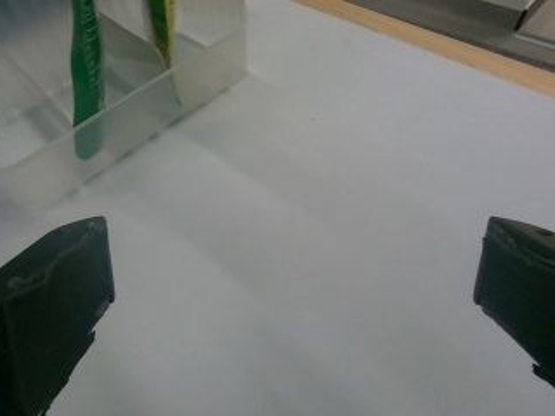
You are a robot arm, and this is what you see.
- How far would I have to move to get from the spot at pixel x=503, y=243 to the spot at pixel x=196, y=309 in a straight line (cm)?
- 17 centimetres
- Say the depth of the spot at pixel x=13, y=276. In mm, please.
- 60 millimetres
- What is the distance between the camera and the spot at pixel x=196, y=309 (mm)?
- 213 millimetres
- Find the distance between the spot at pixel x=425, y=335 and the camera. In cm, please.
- 20 centimetres
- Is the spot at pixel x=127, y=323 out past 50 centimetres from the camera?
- Nope
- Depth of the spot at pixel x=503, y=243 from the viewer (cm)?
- 8 centimetres
